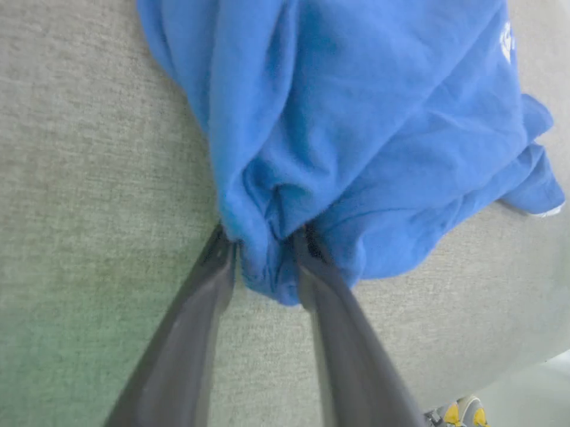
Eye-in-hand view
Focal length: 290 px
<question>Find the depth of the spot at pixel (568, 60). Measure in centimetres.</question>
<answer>31.6</answer>
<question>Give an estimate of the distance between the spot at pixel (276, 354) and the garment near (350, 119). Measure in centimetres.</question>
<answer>9.5</answer>
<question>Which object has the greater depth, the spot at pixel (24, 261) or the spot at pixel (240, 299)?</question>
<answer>spot at pixel (240, 299)</answer>
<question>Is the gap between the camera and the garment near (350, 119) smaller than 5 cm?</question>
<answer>no</answer>
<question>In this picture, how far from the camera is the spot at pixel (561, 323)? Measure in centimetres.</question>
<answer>30.4</answer>
